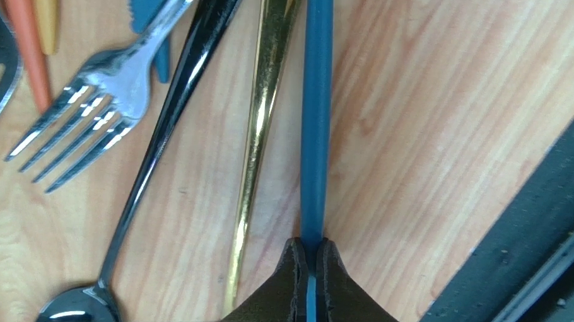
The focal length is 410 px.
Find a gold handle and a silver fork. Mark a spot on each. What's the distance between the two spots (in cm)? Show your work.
Gold handle: pixel (280, 24), depth: about 11.4 cm
Silver fork: pixel (111, 77), depth: about 12.6 cm
Gap in the image plane: about 5.5 cm
Depth gap = 12.6 - 11.4 = 1.2 cm
Straight-line distance = sqrt(gap in the image plane^2 + depth gap^2) = sqrt(5.5^2 + 1.2^2) = 5.6 cm
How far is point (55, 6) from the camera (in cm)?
12.0
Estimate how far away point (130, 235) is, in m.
0.163
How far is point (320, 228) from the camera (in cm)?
13.9
